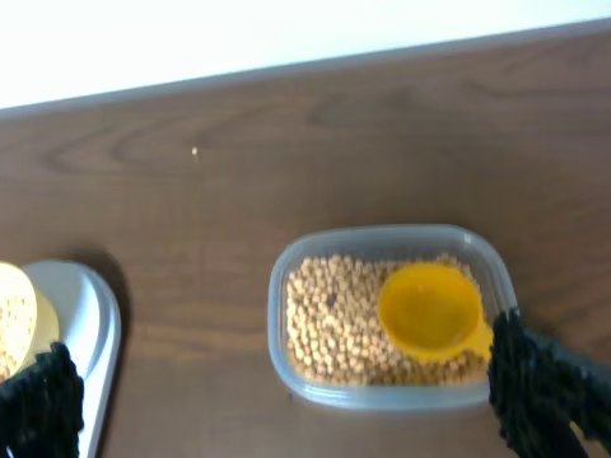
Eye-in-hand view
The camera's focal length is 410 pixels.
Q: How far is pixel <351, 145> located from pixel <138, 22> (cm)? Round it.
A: 28
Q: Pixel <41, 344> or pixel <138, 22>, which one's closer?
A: pixel <41, 344>
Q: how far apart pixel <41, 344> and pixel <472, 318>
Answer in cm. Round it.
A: 31
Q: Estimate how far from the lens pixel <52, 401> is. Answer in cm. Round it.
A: 8
